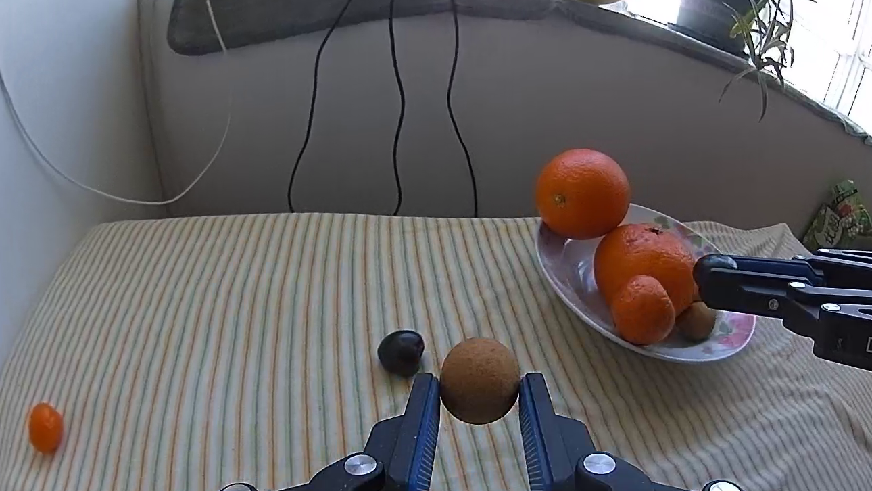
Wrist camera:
(1) Is the breadth of the round brown fruit at (481, 373) smaller than 1 centimetre?
Solution: Nope
(2) I'm trying to figure out if the small orange citrus at (583, 193) or the flowered plate at (564, 258) is closer to the camera. Which?
Solution: small orange citrus
(3) Where along the depth axis is the striped cloth at (200, 355), counting from the camera (centimeters)? Just the number.
Solution: 19.8
(4) Along the viewing direction, how far away is the round brown fruit at (481, 373) (centimeters)? Just the number.
Solution: 10.9
